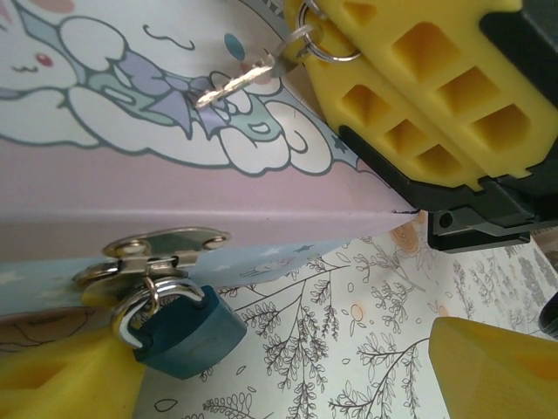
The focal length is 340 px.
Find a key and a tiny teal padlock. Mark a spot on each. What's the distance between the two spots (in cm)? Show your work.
Key: at (280, 63), depth ≈ 7.9 cm
Tiny teal padlock: at (187, 338), depth ≈ 8.1 cm
Difference across the image ≈ 6.9 cm
Depth difference = 8.1 − 7.9 = 0.2 cm
Total distance = √(difference across the image² + depth difference²) = √(6.9² + 0.2²) = 6.9 cm
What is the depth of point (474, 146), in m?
0.073
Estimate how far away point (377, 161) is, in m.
0.093
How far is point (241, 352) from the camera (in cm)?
12.9
